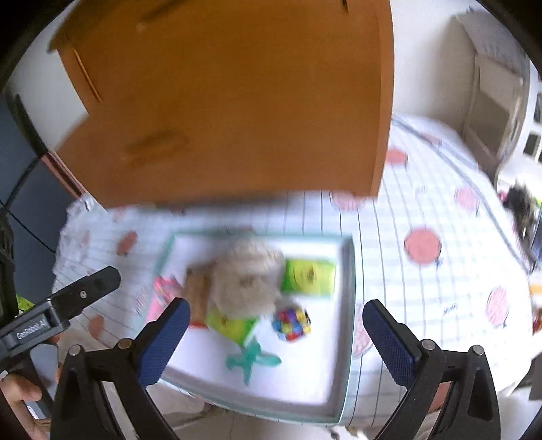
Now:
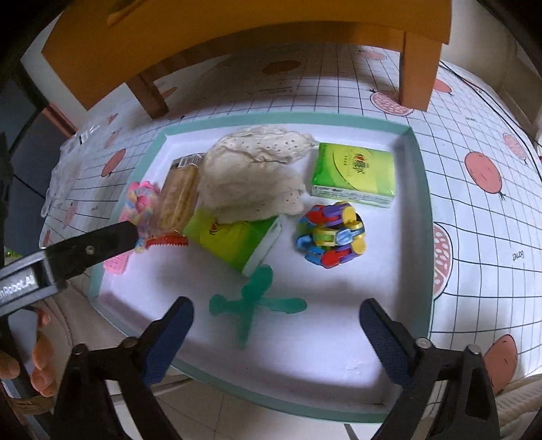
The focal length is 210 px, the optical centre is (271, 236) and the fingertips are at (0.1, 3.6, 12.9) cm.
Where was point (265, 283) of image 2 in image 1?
[256, 351]
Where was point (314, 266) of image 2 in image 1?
[285, 341]
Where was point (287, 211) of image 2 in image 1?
[266, 311]
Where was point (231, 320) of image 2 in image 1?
[238, 371]
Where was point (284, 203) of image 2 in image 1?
[265, 306]
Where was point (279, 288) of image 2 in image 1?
[266, 353]
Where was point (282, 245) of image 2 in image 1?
[265, 331]
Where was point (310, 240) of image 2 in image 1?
[282, 328]
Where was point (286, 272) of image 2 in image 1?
[269, 344]
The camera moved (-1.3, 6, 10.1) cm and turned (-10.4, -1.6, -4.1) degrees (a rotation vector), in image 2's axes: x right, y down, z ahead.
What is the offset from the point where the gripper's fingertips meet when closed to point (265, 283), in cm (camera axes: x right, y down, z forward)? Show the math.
Same point in image 1: (256, 351)
Lens distortion: too large to triangulate
Depth by eye ≈ 15.2 cm
Right of the camera = (x − centre x) × depth ÷ focal length = (265 − 271) × 15.2 ÷ 210 = -0.4 cm
Down from the camera = (y − centre y) × depth ÷ focal length = (283 − 236) × 15.2 ÷ 210 = 3.4 cm
Offset = (right, down, depth) − fingertips = (-0.4, 3.4, 15.2) − (0.1, 3.6, 12.9) = (-0.5, -0.2, 2.3) cm
If I closed now, would that point be between the fingertips? no
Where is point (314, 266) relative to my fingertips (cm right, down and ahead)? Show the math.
Same point in image 1: (285, 341)
Lens distortion: too large to triangulate
Depth by eye ≈ 14.4 cm
Right of the camera ≈ 3.1 cm
Down from the camera ≈ 2.1 cm
Offset = (right, down, depth) − fingertips = (3.1, 2.1, 14.4) − (0.1, 3.6, 12.9) = (3.0, -1.5, 1.5) cm
If I closed now, would that point be between the fingertips? no
